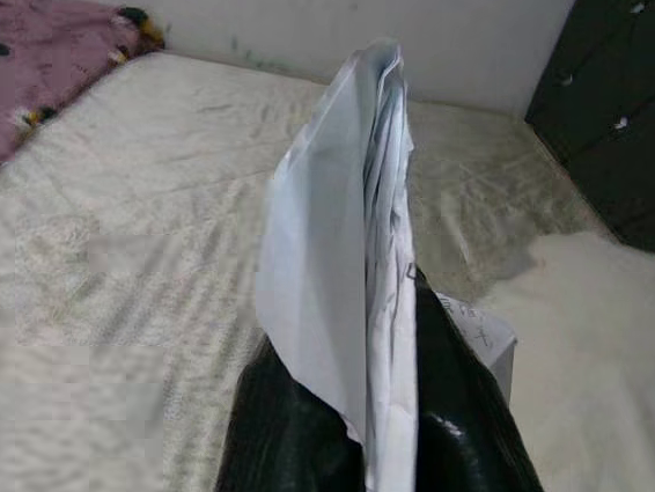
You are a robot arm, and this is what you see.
### If you measured straight from pixel (328, 397) to pixel (550, 359) with a ruler, what would you get? Roughly is fine.
41cm.

### Distance from camera: which is greater, pixel (571, 442) or pixel (211, 430)?
Pixel (211, 430).

### Which is closest to the camera between pixel (328, 397) and pixel (557, 366)?
Pixel (328, 397).

